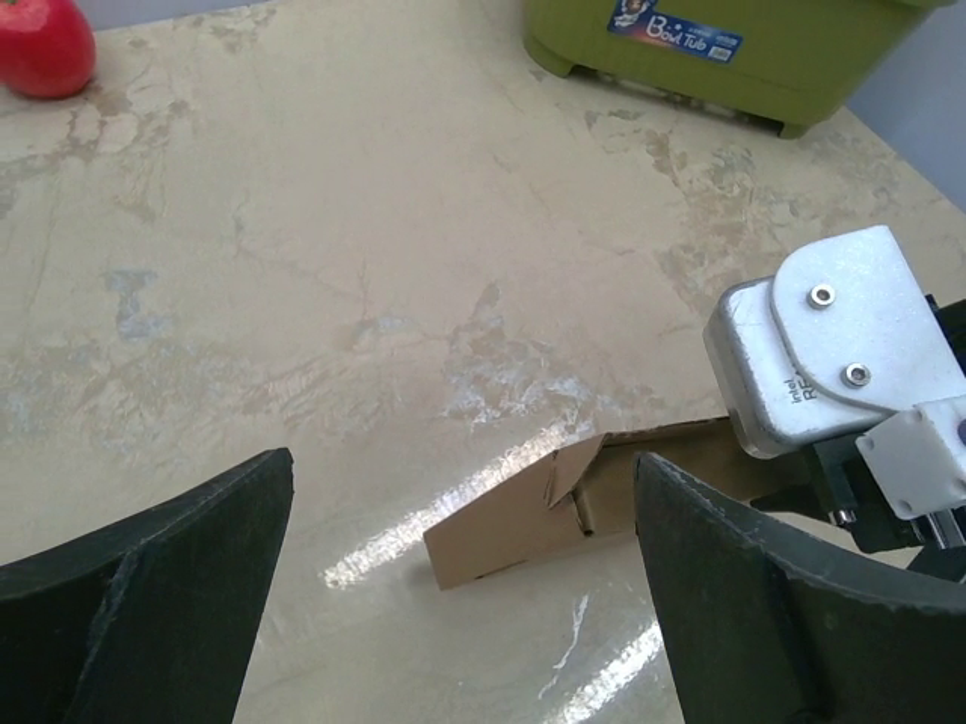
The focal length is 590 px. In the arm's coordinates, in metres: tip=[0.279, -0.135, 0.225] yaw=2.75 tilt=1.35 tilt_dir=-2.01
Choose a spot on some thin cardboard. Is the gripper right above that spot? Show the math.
Thin cardboard: at (468, 542)
Going straight down, the gripper lands at: (401, 592)
Error right in the picture ≈ 0.024 m
Error up in the picture ≈ 0.011 m
Picture right, in the arm's axes = (cos(yaw), sin(yaw)) = (cos(2.75), sin(2.75)) = (-0.924, 0.382)
Picture up, in the arm's axes = (-sin(yaw), cos(yaw)) = (-0.382, -0.924)
Move = error right × picture right + error up × picture up = 0.024 × (-0.924, 0.382) + 0.011 × (-0.382, -0.924) = (-0.026, -0.001) m
New position = tip + move = (0.279, -0.135) + (-0.026, -0.001) = (0.253, -0.136) m
Length of the move = √((-0.026)² + (-0.001)²) = 0.026 m
Lined up (within 0.02 m)? 0.026 ≥ 0.02, so no
